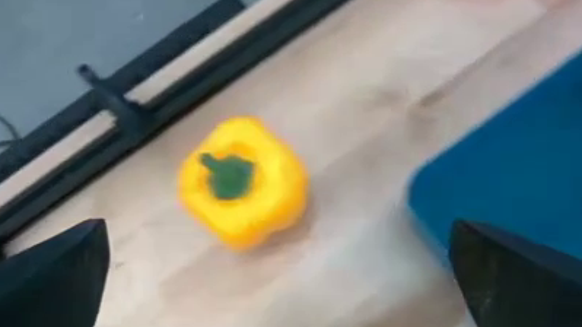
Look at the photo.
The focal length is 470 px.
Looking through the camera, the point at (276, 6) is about 38 cm away.
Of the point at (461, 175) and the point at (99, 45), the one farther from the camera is the point at (99, 45).
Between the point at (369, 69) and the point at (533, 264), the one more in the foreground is the point at (533, 264).
